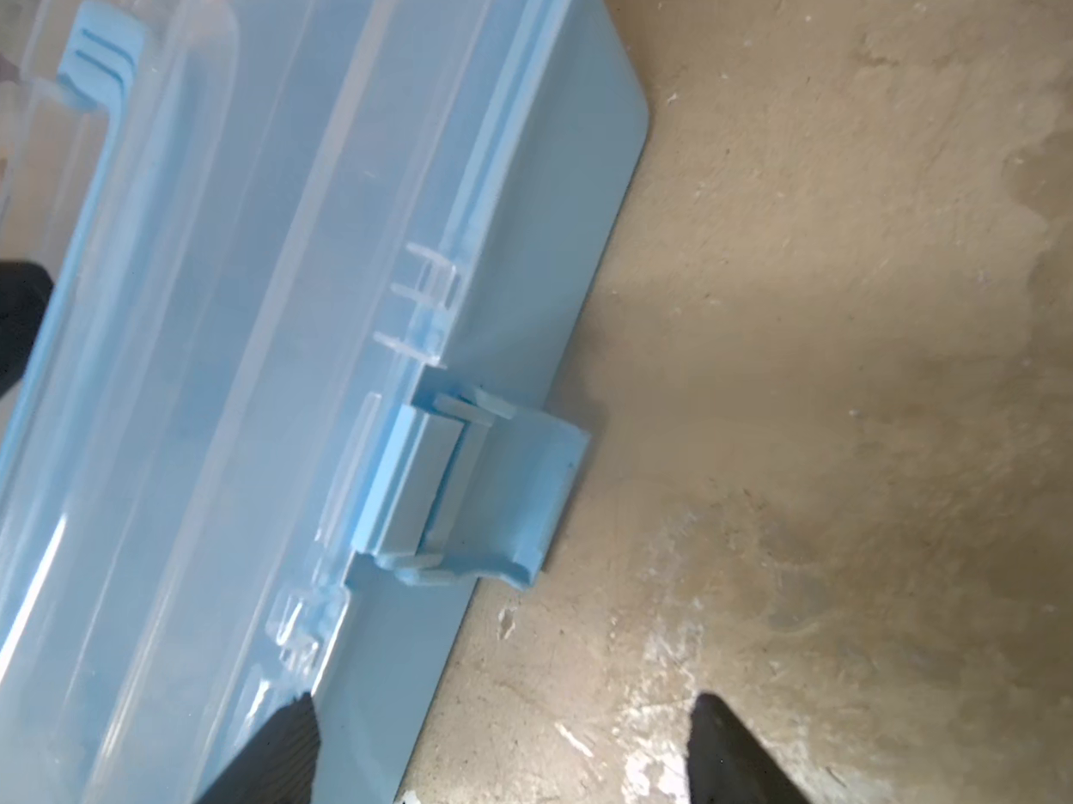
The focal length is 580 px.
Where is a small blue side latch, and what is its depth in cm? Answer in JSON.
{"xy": [481, 460], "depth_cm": 13.6}
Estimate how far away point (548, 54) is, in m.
0.111
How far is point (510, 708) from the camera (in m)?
0.181
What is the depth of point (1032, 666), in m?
0.121
